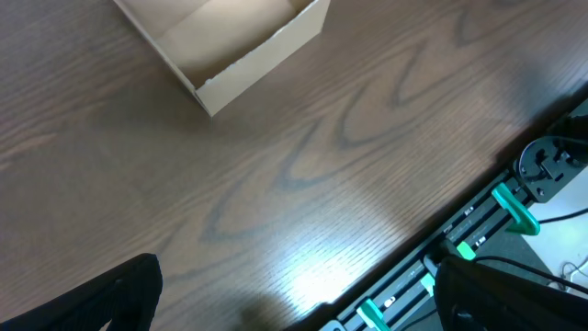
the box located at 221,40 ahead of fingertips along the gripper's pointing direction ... 36.2 centimeters
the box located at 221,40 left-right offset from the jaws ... left: 10.0 centimeters
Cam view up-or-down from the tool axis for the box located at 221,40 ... up
